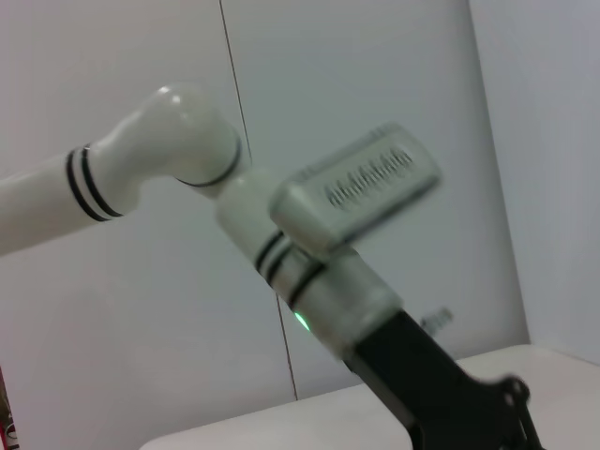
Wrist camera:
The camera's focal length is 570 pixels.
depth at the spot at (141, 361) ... 79.3 cm
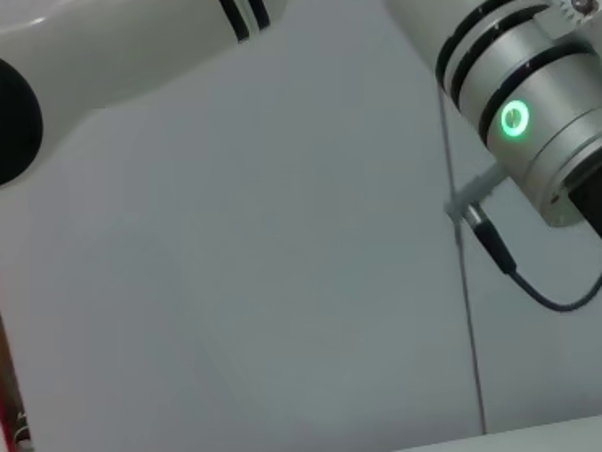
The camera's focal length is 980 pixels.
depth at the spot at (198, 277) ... 81.6 cm
